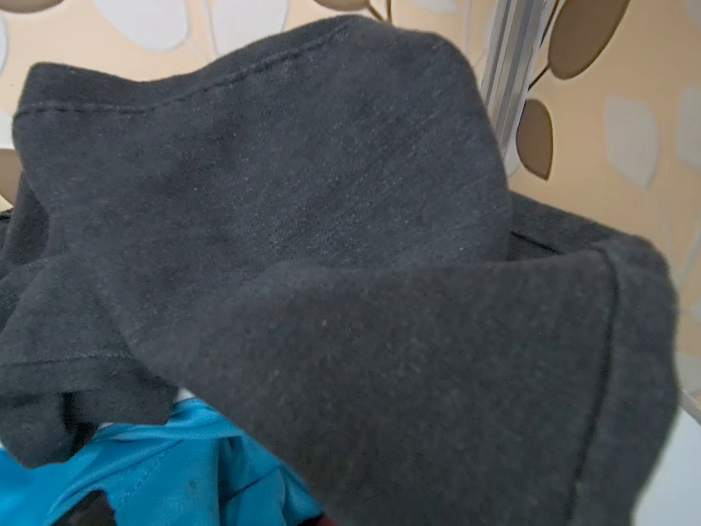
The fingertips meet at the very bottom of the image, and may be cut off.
end effector lateral offset to the turquoise-blue cloth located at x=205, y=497 ... left 3.3 centimetres
jaw alignment to the grey garment located at x=274, y=238 ... left 0.7 centimetres / up 4.8 centimetres
